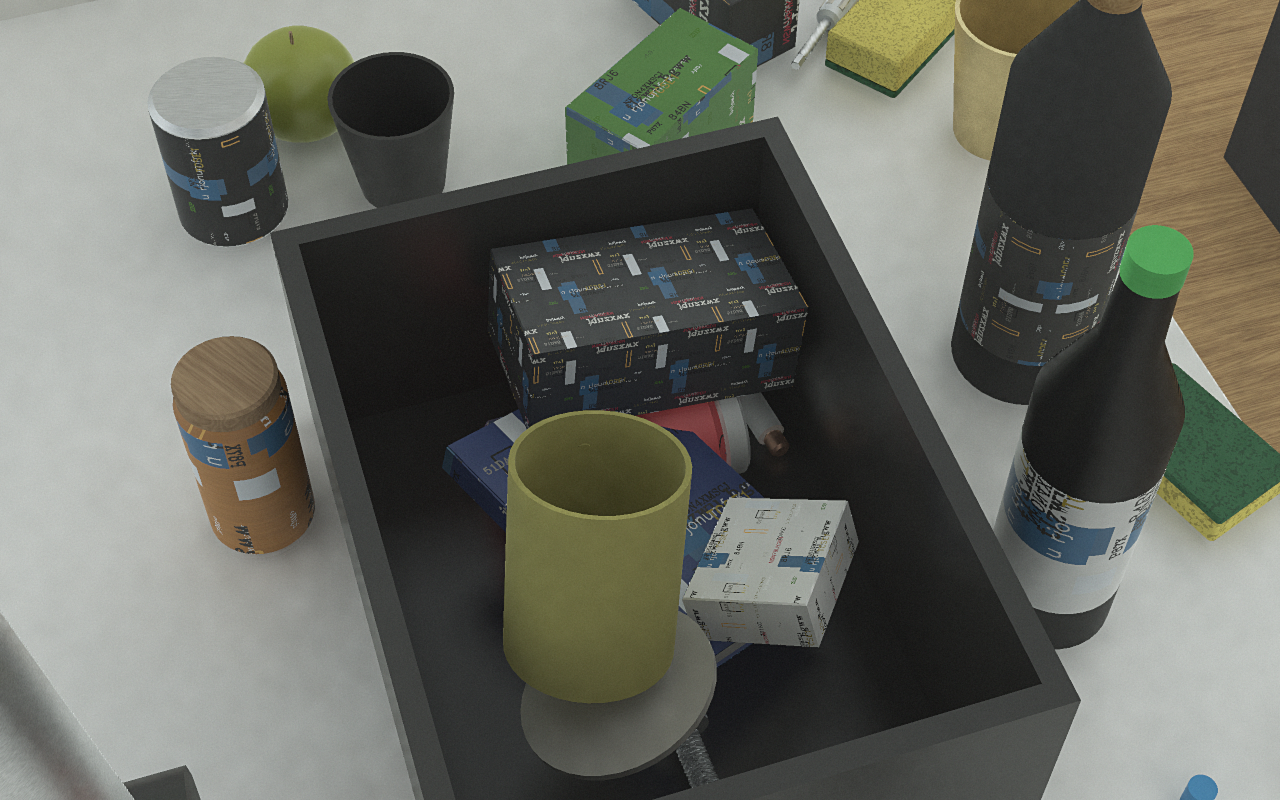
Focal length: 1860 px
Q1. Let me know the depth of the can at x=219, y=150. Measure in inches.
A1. Roughly 46.2 in from the viewpoint.

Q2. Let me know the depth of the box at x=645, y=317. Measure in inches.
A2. Roughly 40.5 in from the viewpoint.

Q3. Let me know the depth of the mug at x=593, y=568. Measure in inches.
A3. Roughly 33.5 in from the viewpoint.

